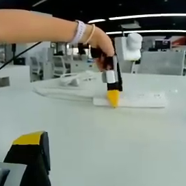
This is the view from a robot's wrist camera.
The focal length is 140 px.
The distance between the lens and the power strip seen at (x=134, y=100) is 37 centimeters.
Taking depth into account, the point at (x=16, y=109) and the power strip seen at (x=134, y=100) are 33 centimeters apart.
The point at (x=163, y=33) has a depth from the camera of 406 centimeters.
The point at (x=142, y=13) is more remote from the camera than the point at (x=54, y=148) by 367 centimeters.
